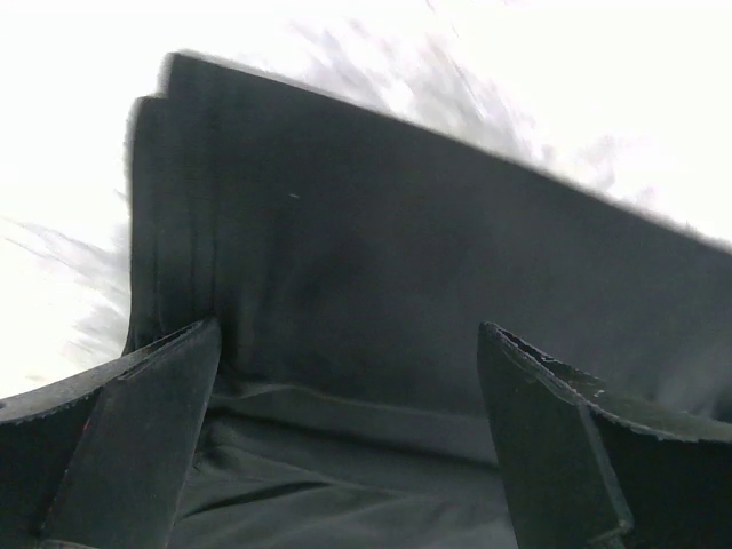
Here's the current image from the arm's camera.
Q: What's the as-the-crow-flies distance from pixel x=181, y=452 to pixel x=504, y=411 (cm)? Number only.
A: 8.7
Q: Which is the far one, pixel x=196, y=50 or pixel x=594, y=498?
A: pixel x=196, y=50
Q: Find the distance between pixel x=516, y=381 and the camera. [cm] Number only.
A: 10.8
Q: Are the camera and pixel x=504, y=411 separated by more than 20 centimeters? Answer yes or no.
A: no
